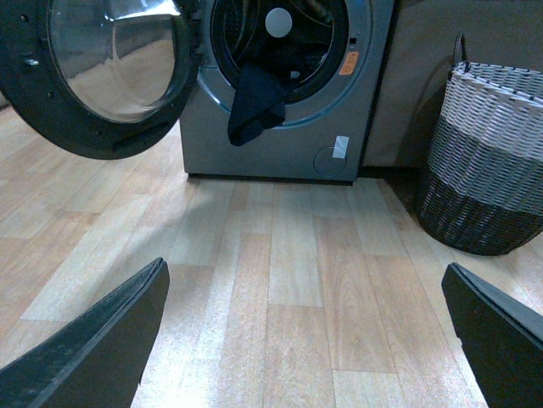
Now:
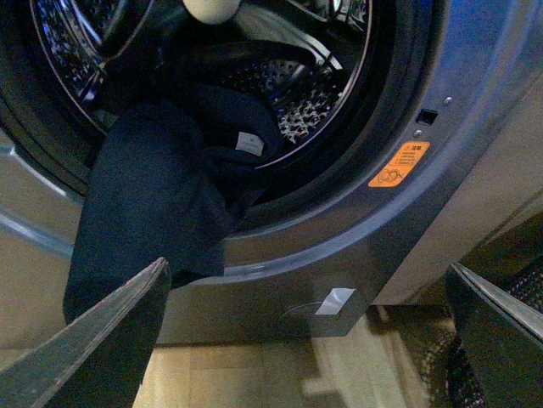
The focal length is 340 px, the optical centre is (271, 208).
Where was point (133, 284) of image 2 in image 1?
on the gripper
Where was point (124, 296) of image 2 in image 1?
on the gripper
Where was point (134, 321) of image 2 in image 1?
on the gripper
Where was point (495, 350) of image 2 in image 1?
on the gripper
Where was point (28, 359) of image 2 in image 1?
on the gripper
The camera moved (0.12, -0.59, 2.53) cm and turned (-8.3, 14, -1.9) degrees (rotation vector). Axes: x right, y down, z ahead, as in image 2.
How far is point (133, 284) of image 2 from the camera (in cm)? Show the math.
Match in image 1: it moves with the camera, so can't triangulate
Depth by eye ≈ 8.4 cm
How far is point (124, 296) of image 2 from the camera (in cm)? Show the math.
Match in image 1: it moves with the camera, so can't triangulate
Depth by eye ≈ 8.0 cm
